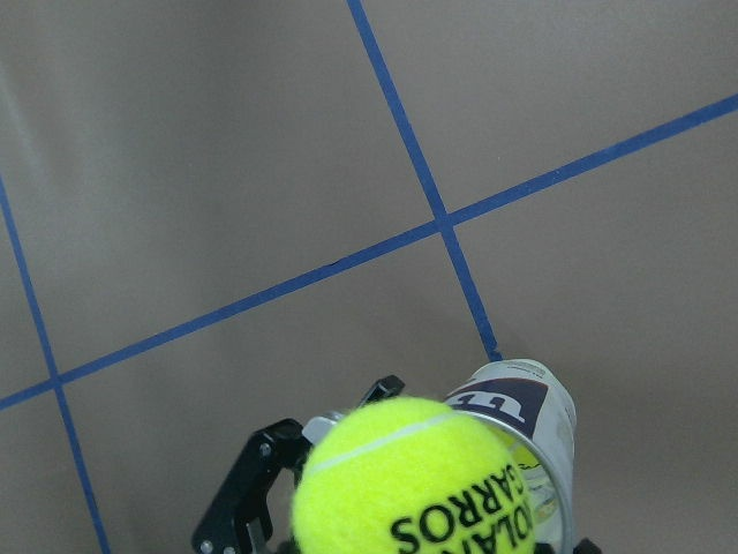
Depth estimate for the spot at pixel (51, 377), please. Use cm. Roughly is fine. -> 52 cm
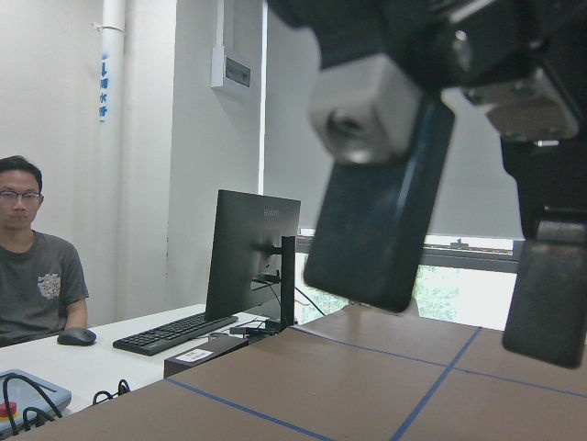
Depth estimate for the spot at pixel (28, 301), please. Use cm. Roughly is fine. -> 155 cm
